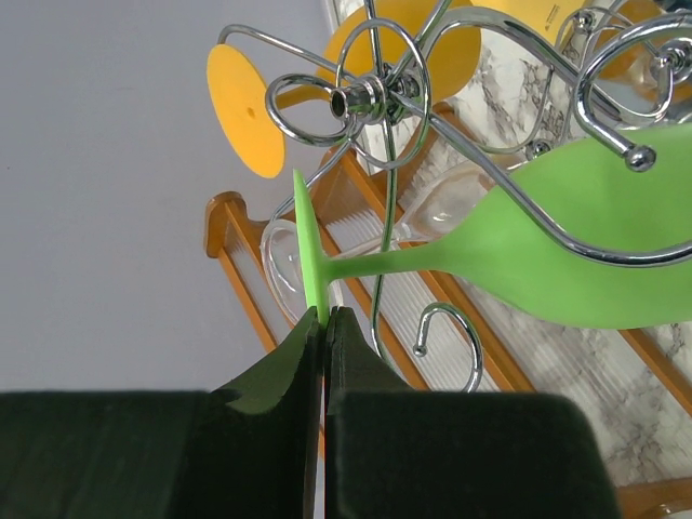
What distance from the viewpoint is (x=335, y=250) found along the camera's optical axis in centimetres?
55.7

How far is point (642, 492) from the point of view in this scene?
0.457m

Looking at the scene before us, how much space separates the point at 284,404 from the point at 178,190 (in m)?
0.564

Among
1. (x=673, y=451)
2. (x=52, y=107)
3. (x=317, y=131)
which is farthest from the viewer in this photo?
(x=317, y=131)

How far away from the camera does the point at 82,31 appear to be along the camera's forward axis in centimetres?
50.0

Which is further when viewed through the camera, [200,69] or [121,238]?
[200,69]

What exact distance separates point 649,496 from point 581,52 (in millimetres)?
455

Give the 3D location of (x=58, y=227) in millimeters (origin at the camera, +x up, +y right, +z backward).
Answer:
(44, -344, -496)

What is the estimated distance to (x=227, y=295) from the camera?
61.2cm

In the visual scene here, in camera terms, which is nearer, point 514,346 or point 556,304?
point 556,304

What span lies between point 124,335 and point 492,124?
1.712 feet

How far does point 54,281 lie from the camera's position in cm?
49.5

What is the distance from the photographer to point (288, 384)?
0.265 feet

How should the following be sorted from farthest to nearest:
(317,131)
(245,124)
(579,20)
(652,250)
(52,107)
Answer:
(317,131) → (52,107) → (579,20) → (245,124) → (652,250)

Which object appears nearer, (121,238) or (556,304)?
(556,304)

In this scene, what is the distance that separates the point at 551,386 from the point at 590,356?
77 millimetres

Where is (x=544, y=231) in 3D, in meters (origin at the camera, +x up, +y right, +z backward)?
(0.011, 0.064, -0.138)

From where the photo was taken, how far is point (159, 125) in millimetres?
552

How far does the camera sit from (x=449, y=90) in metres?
0.299

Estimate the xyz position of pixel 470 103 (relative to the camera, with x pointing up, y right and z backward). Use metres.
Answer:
(0.194, 0.145, -0.505)

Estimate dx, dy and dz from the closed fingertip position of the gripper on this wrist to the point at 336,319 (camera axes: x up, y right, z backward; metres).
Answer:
(0.002, 0.003, 0.020)

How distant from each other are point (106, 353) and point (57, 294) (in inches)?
3.57

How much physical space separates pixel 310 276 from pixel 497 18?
17.6 centimetres

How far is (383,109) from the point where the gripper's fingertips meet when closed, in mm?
84

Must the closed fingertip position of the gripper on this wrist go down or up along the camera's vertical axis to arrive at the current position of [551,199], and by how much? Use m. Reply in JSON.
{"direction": "up", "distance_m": 0.041}

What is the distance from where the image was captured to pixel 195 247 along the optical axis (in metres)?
0.584

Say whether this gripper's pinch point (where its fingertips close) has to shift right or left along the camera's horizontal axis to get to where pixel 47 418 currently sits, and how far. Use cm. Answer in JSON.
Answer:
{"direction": "left", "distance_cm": 1.6}
